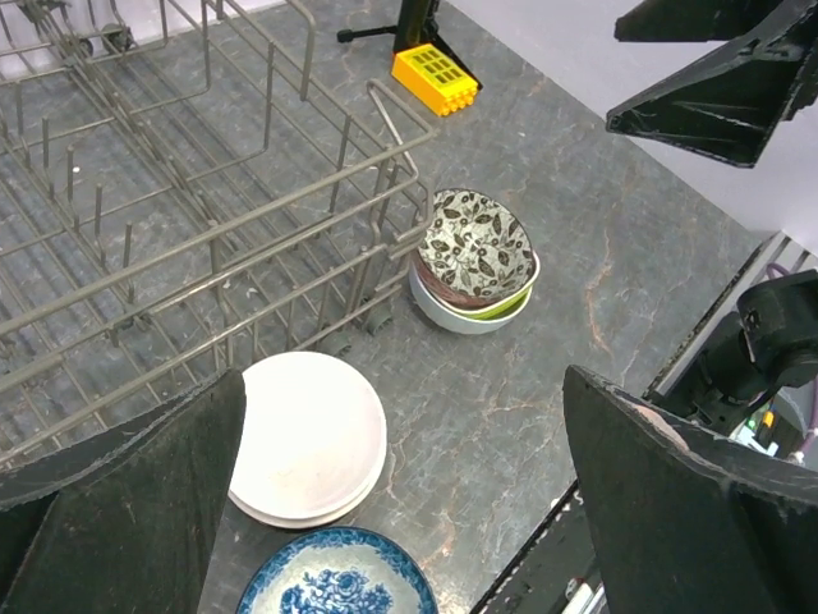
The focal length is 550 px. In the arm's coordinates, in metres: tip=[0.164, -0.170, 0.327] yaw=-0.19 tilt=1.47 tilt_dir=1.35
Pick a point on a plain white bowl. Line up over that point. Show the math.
Plain white bowl: at (446, 319)
Spot straight below the gripper: (327, 545)
Offset right in the image ≈ 0.096 m
Offset up in the image ≈ 0.200 m
Image right, in the arm's axes = (cos(yaw), sin(yaw)) = (cos(-0.19), sin(-0.19)) = (0.982, -0.189)
Image up, in the arm's axes = (-sin(yaw), cos(yaw)) = (0.189, 0.982)
Move = offset right × image right + offset up × image up = 0.096 × (0.982, -0.189) + 0.200 × (0.189, 0.982) = (0.132, 0.178) m
Goal = tip + move = (0.164, -0.170) + (0.132, 0.178) = (0.296, 0.008) m
Length of the move = √(0.132² + 0.178²) = 0.222 m
Lined up before the move (within 0.02 m)? 0.222 ≥ 0.02, so no
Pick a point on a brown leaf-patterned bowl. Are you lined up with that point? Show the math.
Brown leaf-patterned bowl: at (477, 262)
Spot straight below the gripper: (327, 545)
Offset right in the image ≈ 0.130 m
Offset up in the image ≈ 0.266 m
Image right, in the arm's axes = (cos(yaw), sin(yaw)) = (cos(-0.19), sin(-0.19)) = (0.982, -0.189)
Image up, in the arm's axes = (-sin(yaw), cos(yaw)) = (0.189, 0.982)
Move = offset right × image right + offset up × image up = 0.130 × (0.982, -0.189) + 0.266 × (0.189, 0.982) = (0.178, 0.237) m
Goal = tip + move = (0.164, -0.170) + (0.178, 0.237) = (0.342, 0.067) m
Length of the move = √(0.178² + 0.237²) = 0.296 m
Lined up (within 0.02 m)? 0.296 ≥ 0.02, so no
